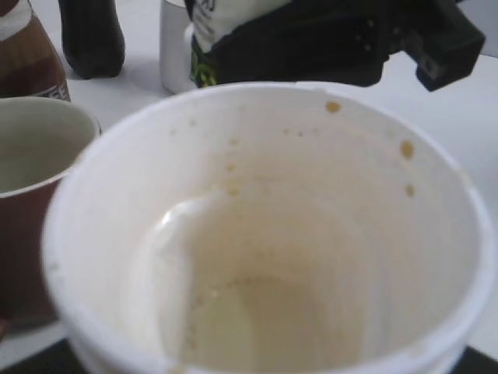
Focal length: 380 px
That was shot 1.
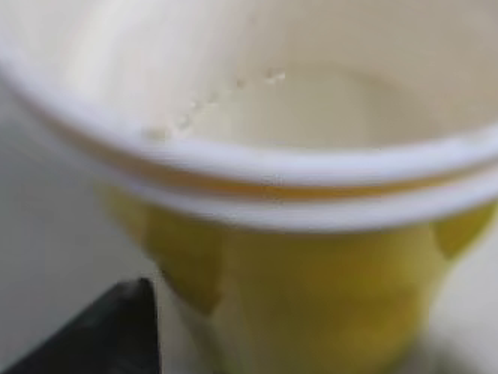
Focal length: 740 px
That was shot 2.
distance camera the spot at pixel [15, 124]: In this image, the depth of the spot at pixel [15, 124] is roughly 6.5 inches.
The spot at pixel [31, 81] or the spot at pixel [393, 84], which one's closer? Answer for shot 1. Depth-wise, of the spot at pixel [393, 84] and the spot at pixel [31, 81], the nearer is the spot at pixel [31, 81].
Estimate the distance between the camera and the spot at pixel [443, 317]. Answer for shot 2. The spot at pixel [443, 317] sits 5.3 inches from the camera.
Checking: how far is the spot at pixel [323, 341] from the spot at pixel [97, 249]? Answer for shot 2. The real-world distance between the spot at pixel [323, 341] and the spot at pixel [97, 249] is approximately 2.3 inches.
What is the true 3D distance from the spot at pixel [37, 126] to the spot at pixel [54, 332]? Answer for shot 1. A string stretched from the spot at pixel [37, 126] to the spot at pixel [54, 332] would measure 4.1 inches.
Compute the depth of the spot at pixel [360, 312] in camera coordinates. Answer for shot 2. From where the picture was taken, the spot at pixel [360, 312] is about 3.7 inches away.
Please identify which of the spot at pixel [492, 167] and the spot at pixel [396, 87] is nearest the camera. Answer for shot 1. Between the spot at pixel [492, 167] and the spot at pixel [396, 87], the one closer to the camera is the spot at pixel [492, 167].
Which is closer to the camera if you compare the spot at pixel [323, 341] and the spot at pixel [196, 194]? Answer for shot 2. Between the spot at pixel [323, 341] and the spot at pixel [196, 194], the one more in the foreground is the spot at pixel [196, 194].
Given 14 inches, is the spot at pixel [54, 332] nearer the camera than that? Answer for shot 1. yes
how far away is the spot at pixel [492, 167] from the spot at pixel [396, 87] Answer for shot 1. In the real scene, the spot at pixel [396, 87] and the spot at pixel [492, 167] are separated by 6.0 inches, point to point.
